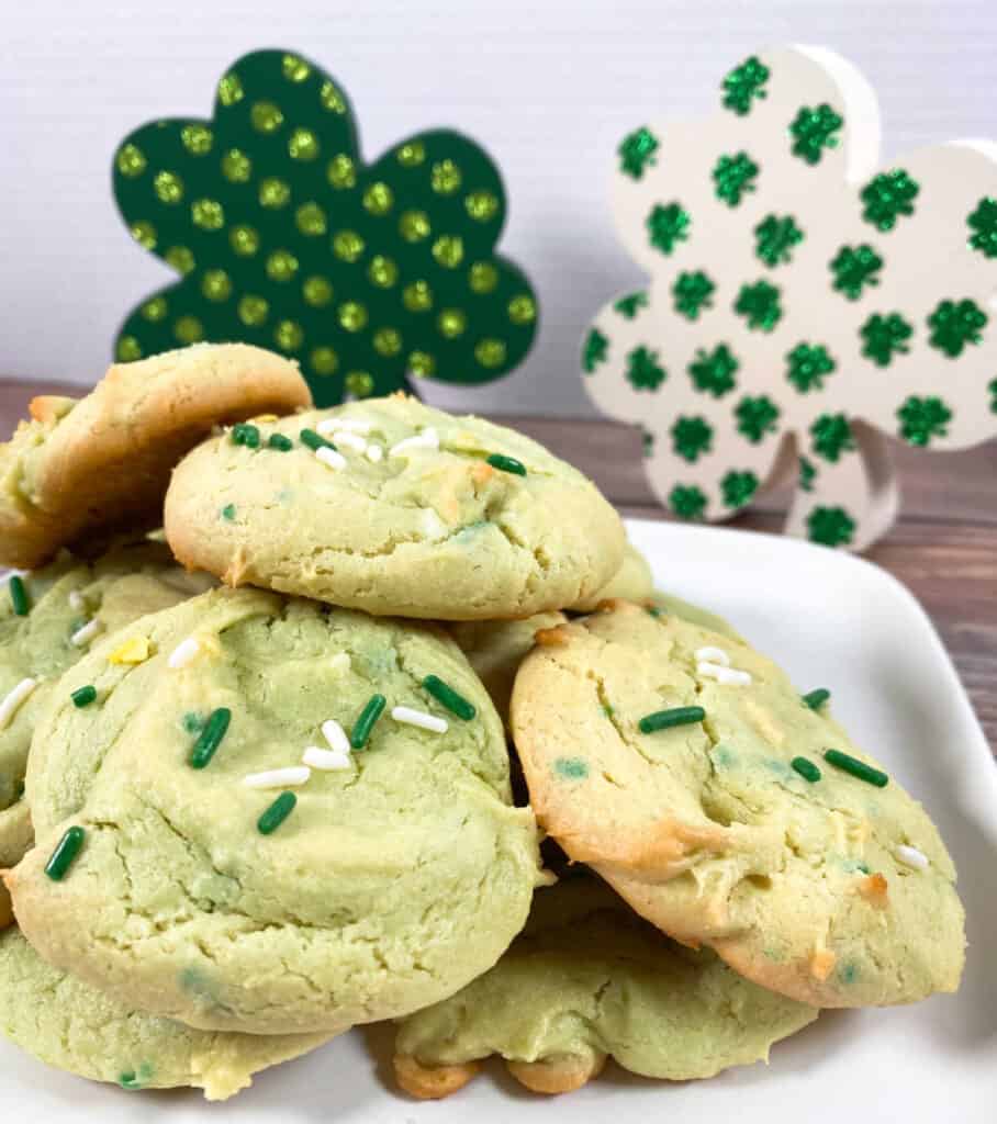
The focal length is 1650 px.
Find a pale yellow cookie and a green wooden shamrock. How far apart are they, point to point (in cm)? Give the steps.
Pale yellow cookie: at (394, 513), depth ≈ 22.5 cm
Green wooden shamrock: at (323, 239), depth ≈ 37.9 cm
Gap across the image ≈ 7.2 cm
Depth gap = 37.9 − 22.5 = 15.4 cm
Straight-line distance = √(gap across the image² + depth gap²) = √(7.2² + 15.4²) = 17.0 cm
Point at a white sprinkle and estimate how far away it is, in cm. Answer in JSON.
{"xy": [279, 778], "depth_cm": 20.6}
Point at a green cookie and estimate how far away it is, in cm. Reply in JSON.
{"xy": [259, 855], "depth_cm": 20.0}
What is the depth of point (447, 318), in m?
0.377
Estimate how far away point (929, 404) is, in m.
0.339
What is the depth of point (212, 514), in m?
0.224
